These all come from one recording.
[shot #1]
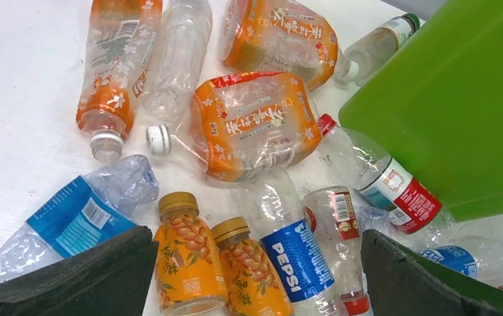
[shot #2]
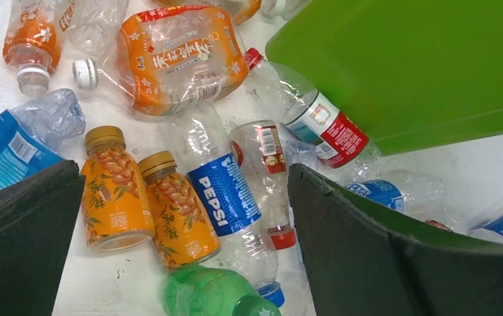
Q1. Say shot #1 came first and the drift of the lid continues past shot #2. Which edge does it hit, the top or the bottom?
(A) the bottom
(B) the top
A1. B

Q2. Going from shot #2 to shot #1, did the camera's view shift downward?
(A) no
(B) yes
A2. A

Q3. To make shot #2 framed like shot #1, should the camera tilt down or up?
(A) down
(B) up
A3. B

